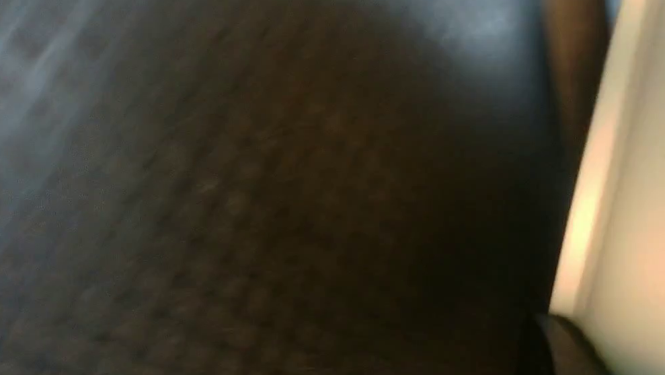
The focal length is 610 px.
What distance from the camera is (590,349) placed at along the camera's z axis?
0.101 m

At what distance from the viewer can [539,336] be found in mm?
107

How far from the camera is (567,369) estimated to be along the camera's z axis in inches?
3.71

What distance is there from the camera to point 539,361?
0.341 feet
